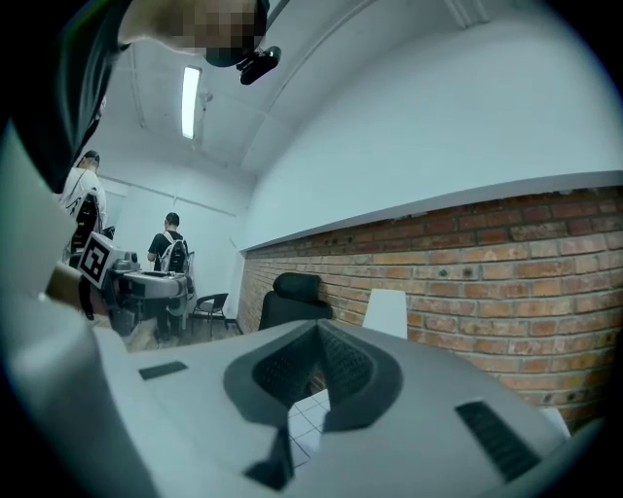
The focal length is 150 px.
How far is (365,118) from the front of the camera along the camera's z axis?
733 mm

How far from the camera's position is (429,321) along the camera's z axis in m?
0.420

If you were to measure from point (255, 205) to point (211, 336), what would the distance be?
91.44 inches

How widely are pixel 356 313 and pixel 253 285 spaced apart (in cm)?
176.6

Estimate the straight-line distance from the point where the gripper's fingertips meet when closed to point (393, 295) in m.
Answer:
0.407

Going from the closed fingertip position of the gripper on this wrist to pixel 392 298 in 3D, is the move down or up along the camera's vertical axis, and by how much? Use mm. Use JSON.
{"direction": "down", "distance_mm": 106}

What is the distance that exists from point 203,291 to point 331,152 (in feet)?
9.951

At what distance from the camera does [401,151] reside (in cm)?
50.8

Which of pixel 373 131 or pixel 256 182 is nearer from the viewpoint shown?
pixel 373 131

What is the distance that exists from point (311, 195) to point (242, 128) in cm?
238.9

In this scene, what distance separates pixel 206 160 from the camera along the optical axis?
2559 millimetres

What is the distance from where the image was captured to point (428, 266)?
0.476 metres

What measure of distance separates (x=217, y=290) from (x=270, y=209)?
2.035 m

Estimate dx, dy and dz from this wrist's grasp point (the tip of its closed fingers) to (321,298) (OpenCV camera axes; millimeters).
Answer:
(40, 266, 778)

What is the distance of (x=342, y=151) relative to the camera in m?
0.842

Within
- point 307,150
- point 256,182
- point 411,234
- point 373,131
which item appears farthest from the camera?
point 256,182

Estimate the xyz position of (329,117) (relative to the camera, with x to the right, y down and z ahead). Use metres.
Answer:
(0.125, -1.242, 1.138)

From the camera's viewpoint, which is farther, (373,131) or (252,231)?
(252,231)

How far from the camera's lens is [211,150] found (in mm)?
2490

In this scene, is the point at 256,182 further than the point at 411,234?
Yes

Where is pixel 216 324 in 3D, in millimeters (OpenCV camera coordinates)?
(-1833, 1427, 2220)

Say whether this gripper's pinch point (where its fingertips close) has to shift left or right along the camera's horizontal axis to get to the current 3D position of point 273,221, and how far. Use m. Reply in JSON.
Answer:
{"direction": "left", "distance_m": 0.452}

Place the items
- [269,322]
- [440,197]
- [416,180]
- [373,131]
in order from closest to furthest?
[440,197] < [416,180] < [373,131] < [269,322]

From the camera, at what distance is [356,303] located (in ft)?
2.243

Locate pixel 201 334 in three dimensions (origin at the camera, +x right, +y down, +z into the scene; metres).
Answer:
(-1.813, 1.374, 1.763)

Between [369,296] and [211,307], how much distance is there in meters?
2.450

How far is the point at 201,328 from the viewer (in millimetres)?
1954
